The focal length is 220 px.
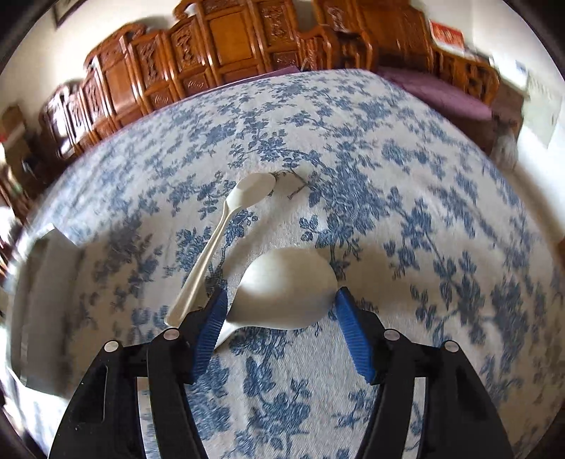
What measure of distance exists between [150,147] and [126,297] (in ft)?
0.948

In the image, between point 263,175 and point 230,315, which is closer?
point 230,315

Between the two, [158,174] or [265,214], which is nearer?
[265,214]

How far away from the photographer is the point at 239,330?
0.124 metres

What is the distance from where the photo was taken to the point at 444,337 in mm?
95

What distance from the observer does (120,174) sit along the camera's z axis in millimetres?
288

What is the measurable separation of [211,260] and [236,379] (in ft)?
0.283

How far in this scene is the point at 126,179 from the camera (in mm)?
267

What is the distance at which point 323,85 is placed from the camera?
0.347 m

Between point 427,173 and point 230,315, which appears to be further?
point 427,173

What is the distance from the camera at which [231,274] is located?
147 mm

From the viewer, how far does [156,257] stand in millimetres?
167

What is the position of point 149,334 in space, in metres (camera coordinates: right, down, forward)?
(-0.097, 0.071, 0.128)

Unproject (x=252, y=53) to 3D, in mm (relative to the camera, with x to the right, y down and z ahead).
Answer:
(-145, -931, 794)

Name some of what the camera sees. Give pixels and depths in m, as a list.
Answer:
- white spoon [285, 290]: 0.109 m

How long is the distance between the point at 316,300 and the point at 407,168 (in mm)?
162

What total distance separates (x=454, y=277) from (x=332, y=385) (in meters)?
0.109

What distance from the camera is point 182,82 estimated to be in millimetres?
855
